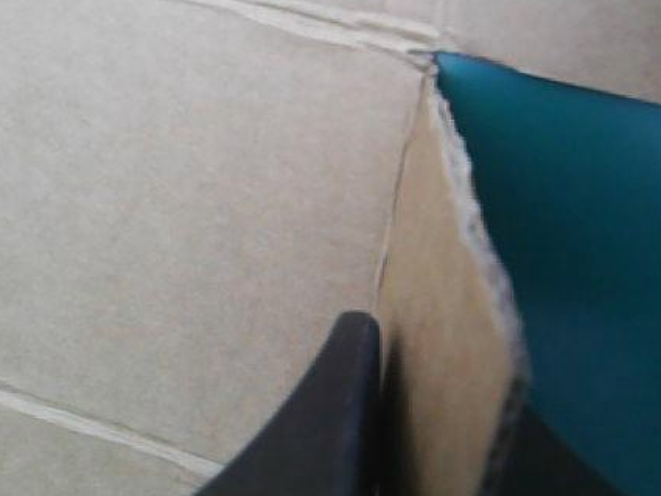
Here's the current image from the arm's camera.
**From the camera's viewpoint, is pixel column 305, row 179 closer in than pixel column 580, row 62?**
no

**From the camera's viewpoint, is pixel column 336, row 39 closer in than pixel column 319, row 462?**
no

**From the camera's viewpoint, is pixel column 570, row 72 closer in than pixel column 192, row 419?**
yes

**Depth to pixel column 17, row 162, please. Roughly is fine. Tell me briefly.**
The camera depth at pixel column 17, row 162 is 168 mm.

